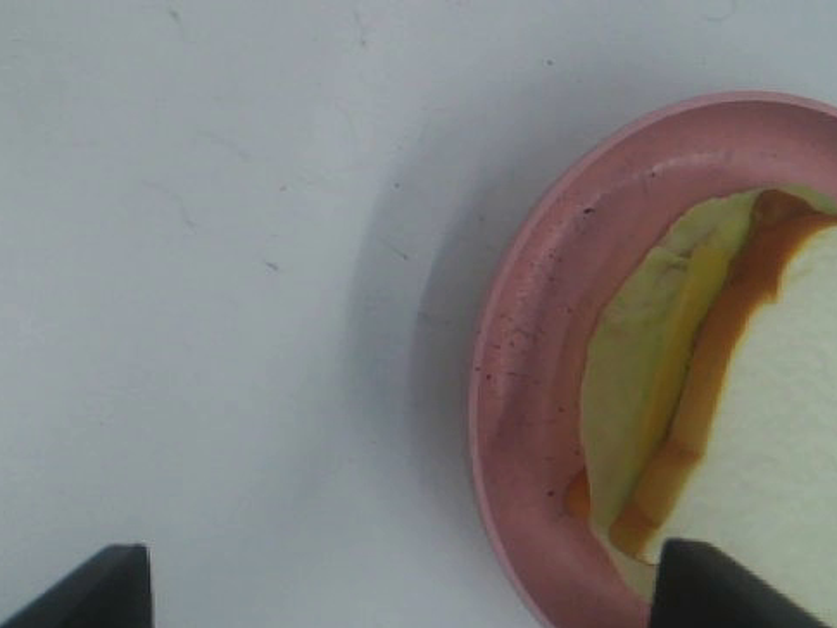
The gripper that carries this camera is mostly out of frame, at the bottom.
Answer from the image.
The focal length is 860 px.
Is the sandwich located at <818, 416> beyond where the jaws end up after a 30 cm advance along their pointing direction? No.
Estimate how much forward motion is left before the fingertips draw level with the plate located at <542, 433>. 18.1 cm.
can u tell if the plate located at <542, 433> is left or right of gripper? Right.
